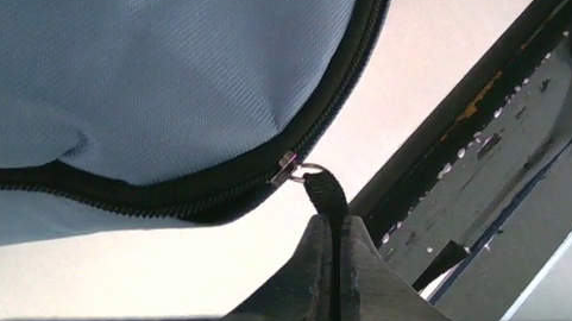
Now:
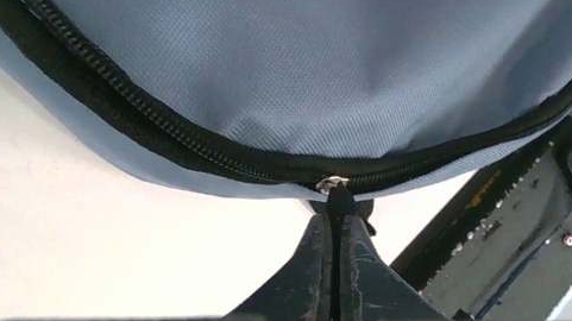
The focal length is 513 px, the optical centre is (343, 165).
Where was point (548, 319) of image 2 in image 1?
[561, 249]
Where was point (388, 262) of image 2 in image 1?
[357, 190]
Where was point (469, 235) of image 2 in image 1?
[459, 154]
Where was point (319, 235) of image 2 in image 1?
on the gripper
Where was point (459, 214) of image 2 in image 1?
[449, 128]
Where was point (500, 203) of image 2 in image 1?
[499, 112]
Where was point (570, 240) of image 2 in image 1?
out of view
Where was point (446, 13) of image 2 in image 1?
out of view
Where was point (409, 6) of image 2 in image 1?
out of view
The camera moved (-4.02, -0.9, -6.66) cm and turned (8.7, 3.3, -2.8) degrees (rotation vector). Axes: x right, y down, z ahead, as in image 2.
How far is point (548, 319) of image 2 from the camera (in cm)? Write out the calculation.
Match in image 1: (561, 249)
Lens distortion: small
Corrected for the turn = (561, 249) rotated by (-8.7, -3.3, 2.8) degrees = (528, 339)
Disparity in x = 528 − 548 = -20 px
Pixels from centre = 528 − 343 = 185 px
Depth = (focal length × move right − pixels from centre × move ahead) / disparity = (513 × (-4.02) − 185 × (-6.66)) / (-20) = (-2062.26 − (-1232.1)) / (-20) = -830.16 / (-20) = 41.5 cm
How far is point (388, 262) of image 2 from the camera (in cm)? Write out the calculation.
Match in image 1: (357, 190)
Lens distortion: small
Corrected for the turn = (357, 190) rotated by (-8.7, -3.3, 2.8) degrees = (324, 269)
Disparity in x = 324 − 388 = -64 px
Pixels from centre = 324 − 343 = -19 px
Depth = (focal length × move right − pixels from centre × move ahead) / disparity = (513 × (-4.02) − (-19) × (-6.66)) / (-64) = (-2062.26 − 126.54) / (-64) = -2188.8 / (-64) = 34.2 cm
